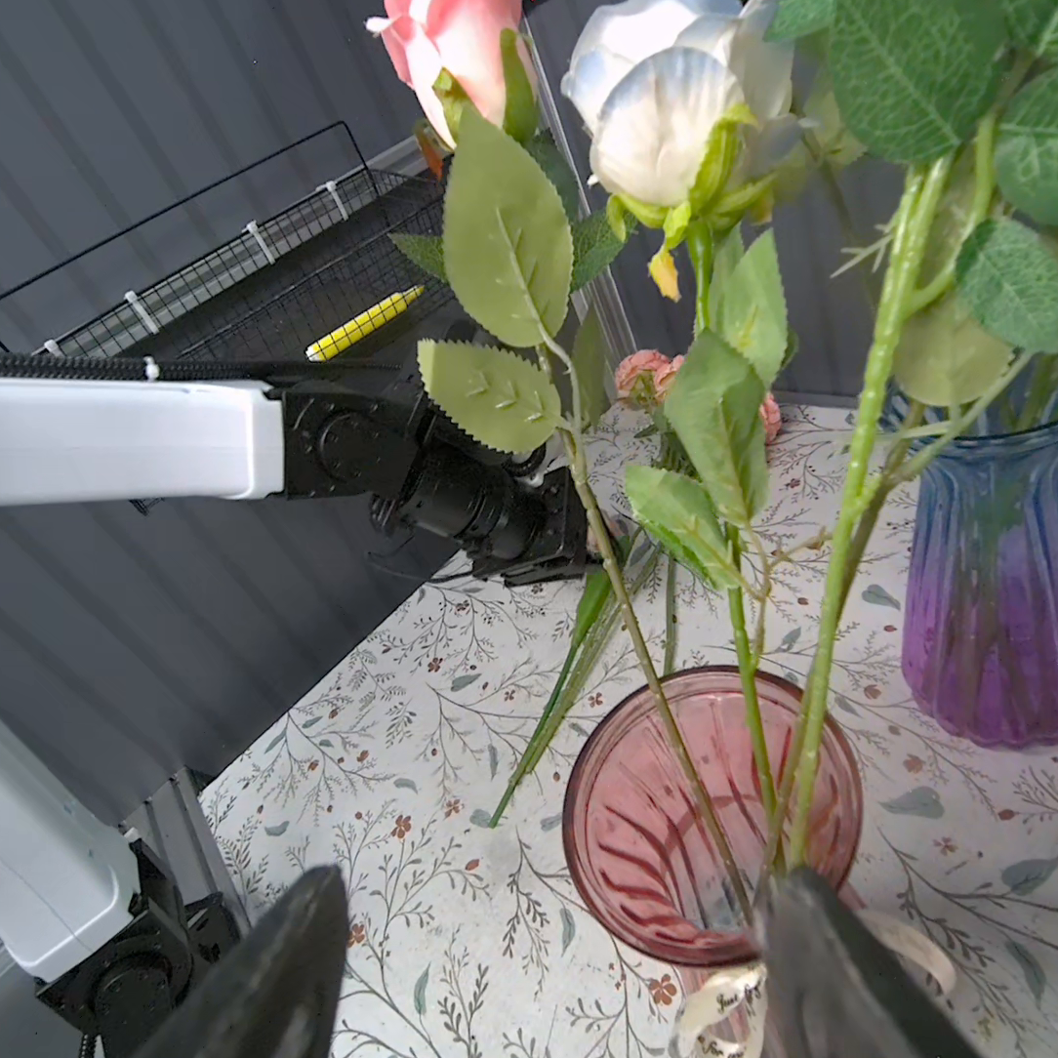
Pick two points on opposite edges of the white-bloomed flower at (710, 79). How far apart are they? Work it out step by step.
Real size ≈ 6.3 cm
Endpoints: (586, 124), (792, 51)
Apparent size = √((792 - 586)² + (124 - 51)²) = 219 px
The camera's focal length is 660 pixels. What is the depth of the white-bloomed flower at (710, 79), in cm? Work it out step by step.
Depth = focal length · real size / apparent size = 660 · 6.3 / 219 = 19.0 cm
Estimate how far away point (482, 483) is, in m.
0.44
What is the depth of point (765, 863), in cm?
26.5
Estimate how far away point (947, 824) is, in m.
0.38
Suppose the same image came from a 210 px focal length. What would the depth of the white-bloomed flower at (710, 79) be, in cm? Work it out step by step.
Depth = focal length · real size / apparent size = 210 · 6.3 / 219 = 6.0 cm
